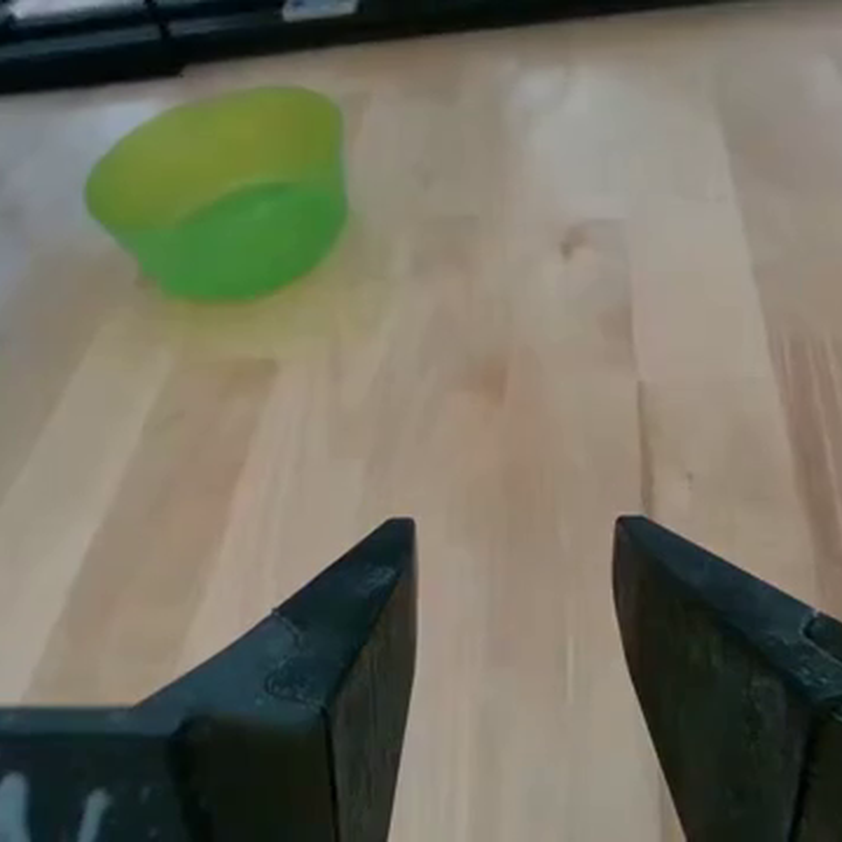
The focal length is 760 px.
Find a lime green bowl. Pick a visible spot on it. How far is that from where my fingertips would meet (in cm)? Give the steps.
Where the fingertips would meet: at (518, 562), depth ≈ 11.0 cm
Lime green bowl: at (216, 197), depth ≈ 38.8 cm
Forward = object depth - fingertip depth = 38.8 - 11.0 = 27.8 cm
Right of the fingertips ≈ -12.9 cm
Down from the fingertips ≈ -13.8 cm
Distance = √(forward² + right² + down²) = √(27.8² + (-12.9)² + (-13.8)²) = 33.6 cm
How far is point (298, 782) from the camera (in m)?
0.05
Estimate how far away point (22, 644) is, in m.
0.24
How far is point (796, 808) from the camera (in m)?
0.06
